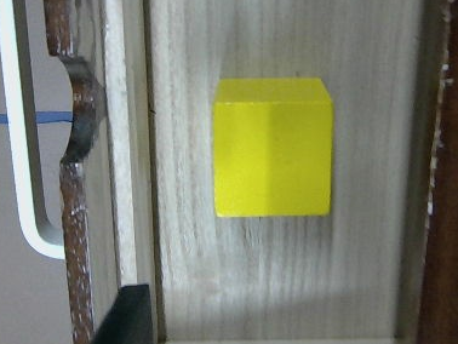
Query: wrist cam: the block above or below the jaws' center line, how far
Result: 3.8 centimeters up
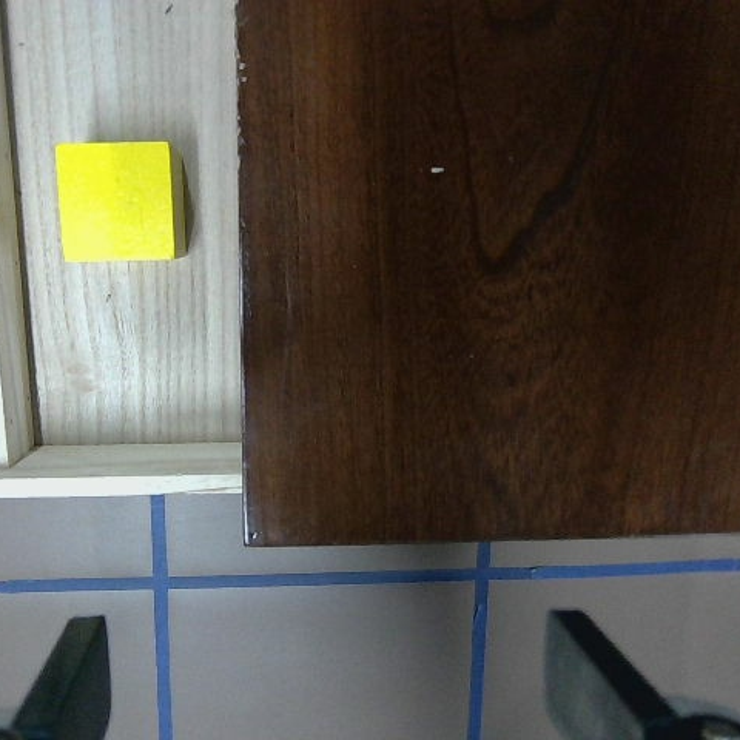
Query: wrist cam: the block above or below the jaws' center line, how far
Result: 11.9 centimeters up
